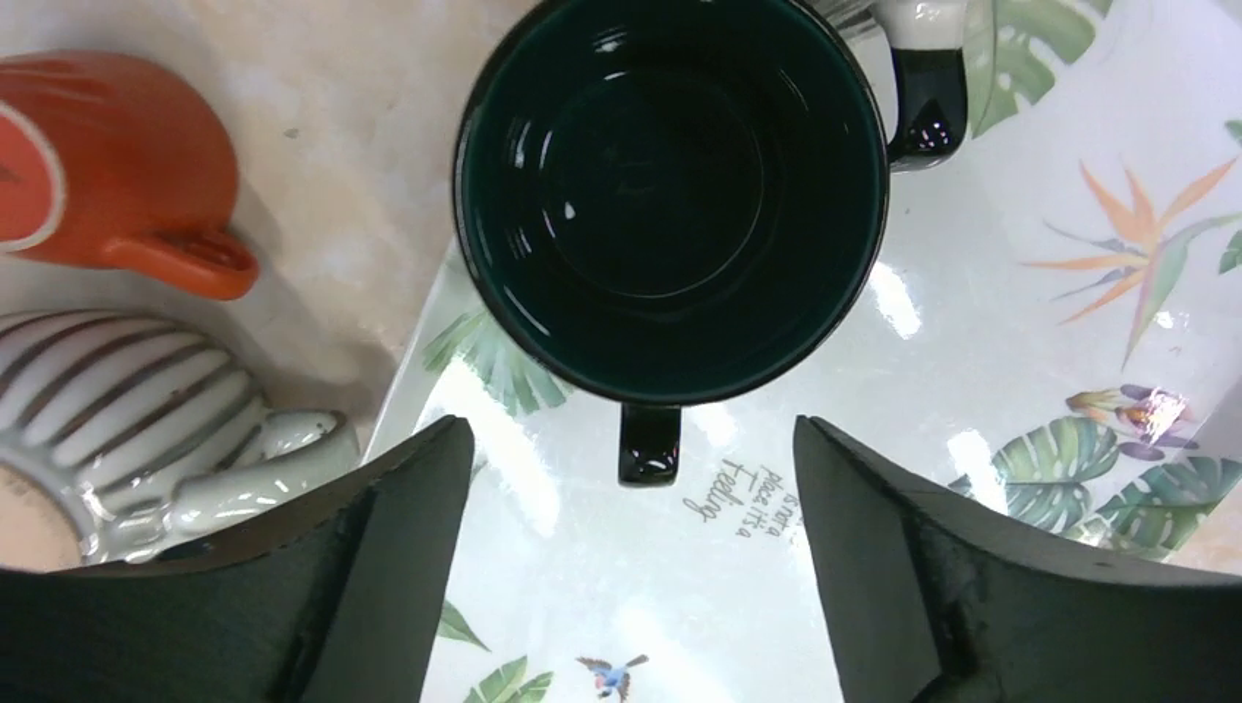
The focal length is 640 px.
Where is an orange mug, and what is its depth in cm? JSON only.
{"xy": [117, 160], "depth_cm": 16.5}
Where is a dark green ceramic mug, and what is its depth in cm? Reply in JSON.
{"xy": [678, 160], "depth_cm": 20.0}
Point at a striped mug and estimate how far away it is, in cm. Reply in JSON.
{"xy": [153, 453], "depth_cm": 17.0}
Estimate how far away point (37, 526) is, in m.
0.159
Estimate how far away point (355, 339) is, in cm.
22.7
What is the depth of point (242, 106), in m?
0.200
